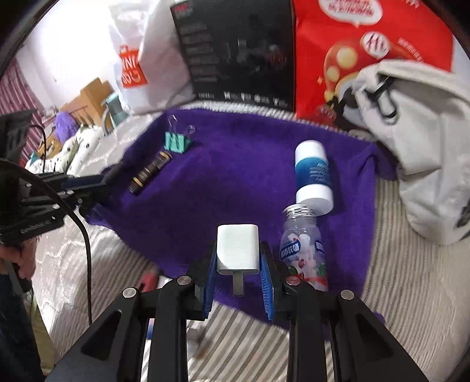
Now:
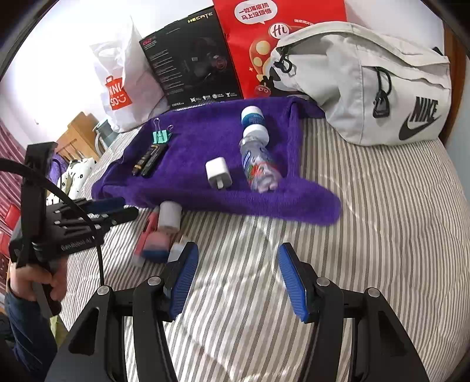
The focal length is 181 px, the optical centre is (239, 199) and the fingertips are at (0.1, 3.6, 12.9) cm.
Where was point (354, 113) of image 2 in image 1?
[441, 212]
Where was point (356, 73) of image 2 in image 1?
[467, 169]
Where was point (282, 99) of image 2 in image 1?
[355, 141]
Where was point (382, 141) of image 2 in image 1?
[447, 243]
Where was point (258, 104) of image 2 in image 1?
[320, 138]
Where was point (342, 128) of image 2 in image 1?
[414, 213]
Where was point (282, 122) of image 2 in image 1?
[348, 178]
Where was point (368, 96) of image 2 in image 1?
[461, 199]
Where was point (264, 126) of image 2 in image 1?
[329, 187]
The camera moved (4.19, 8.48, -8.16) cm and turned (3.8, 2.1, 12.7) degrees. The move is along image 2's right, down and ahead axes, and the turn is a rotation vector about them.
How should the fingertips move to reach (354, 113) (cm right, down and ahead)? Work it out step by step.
Same point in image 1: (441, 212)
Lens distortion: too large to triangulate
Depth by eye ≈ 17.7 cm
Right of the camera ≈ 14.8 cm
Down from the camera ≈ -11.0 cm
From the fingertips = (right, down, depth) − fingertips = (14.8, -11.0, 17.7) − (0.1, 3.6, 12.9) = (14.7, -14.6, 4.8) cm
Would closing now pinch that exact spot? no
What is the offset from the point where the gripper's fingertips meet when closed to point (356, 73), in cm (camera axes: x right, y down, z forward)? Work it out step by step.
Same point in image 1: (467, 169)
Lens distortion: too large to triangulate
Depth by eye ≈ 13.8 cm
Right of the camera ≈ 13.7 cm
Down from the camera ≈ -14.8 cm
From the fingertips = (right, down, depth) − fingertips = (13.7, -14.8, 13.8) − (0.1, 3.6, 12.9) = (13.6, -18.4, 0.9) cm
Would closing now pinch that exact spot? no
